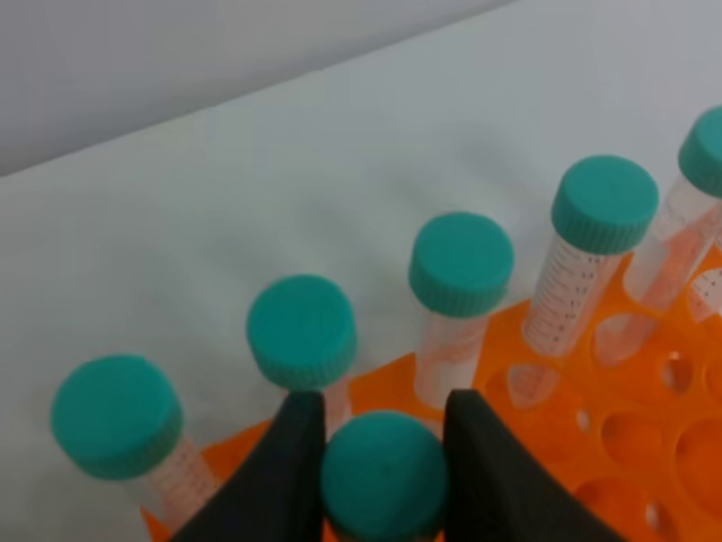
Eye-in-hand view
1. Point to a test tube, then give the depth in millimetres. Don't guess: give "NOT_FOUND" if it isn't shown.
(382,477), 103 mm
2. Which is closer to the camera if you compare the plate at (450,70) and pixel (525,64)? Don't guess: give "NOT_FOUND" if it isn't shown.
NOT_FOUND
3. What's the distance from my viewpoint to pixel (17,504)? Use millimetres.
212 mm
